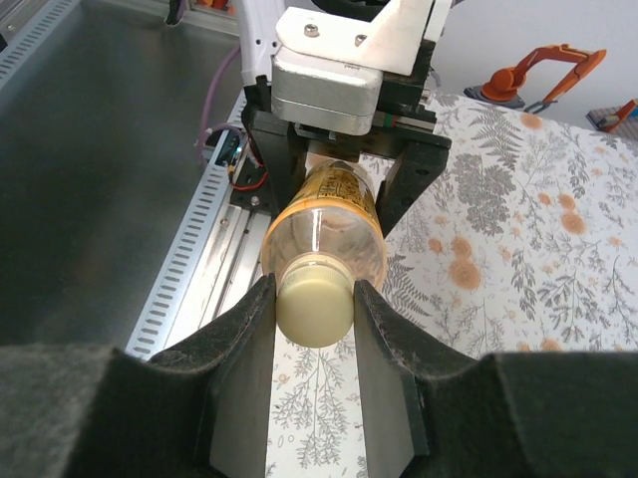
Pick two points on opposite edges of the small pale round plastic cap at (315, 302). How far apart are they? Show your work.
Real size: about 3.5 cm
Edge pixels: (315, 255), (315, 347)
Apparent size = 347 - 255 = 92 px
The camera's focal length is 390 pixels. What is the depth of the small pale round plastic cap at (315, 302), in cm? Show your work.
Depth = focal length * real size / apparent size = 390 * 3.5 / 92 = 14.8 cm
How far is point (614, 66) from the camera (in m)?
0.684
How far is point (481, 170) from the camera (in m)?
0.637
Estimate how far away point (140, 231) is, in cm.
50.6
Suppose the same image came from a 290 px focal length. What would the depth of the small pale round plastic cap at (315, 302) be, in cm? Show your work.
Depth = focal length * real size / apparent size = 290 * 3.5 / 92 = 11.0 cm
